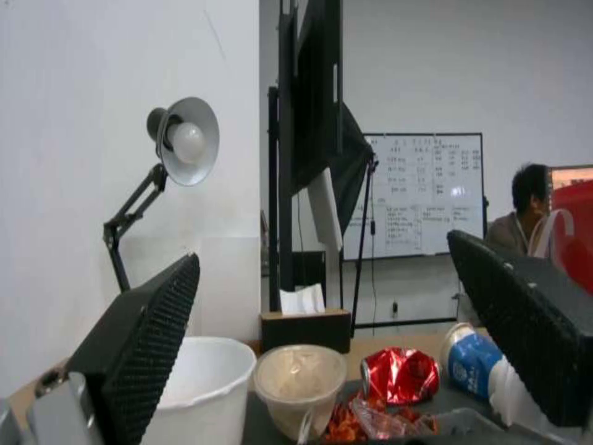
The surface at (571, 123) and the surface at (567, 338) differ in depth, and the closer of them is the surface at (567, 338).
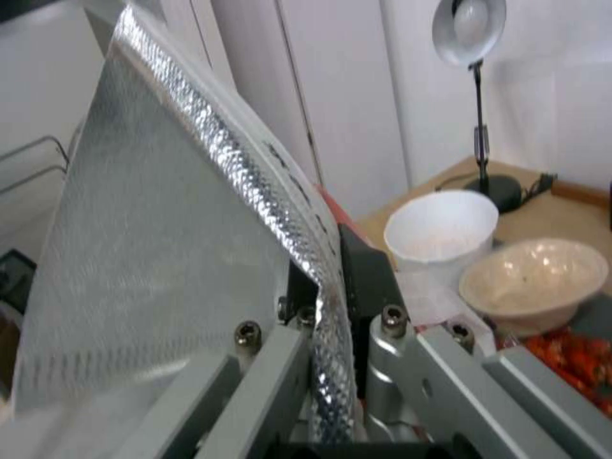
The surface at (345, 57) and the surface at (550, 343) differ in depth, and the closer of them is the surface at (550, 343).
